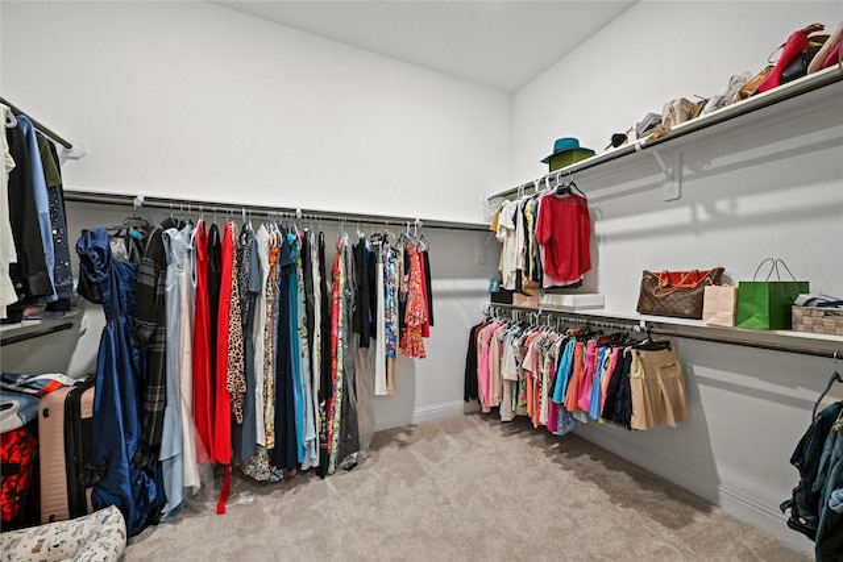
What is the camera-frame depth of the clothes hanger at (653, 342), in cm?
183.2
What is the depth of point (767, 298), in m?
1.353
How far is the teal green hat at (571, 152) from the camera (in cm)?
227.7
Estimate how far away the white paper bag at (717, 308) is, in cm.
148.0
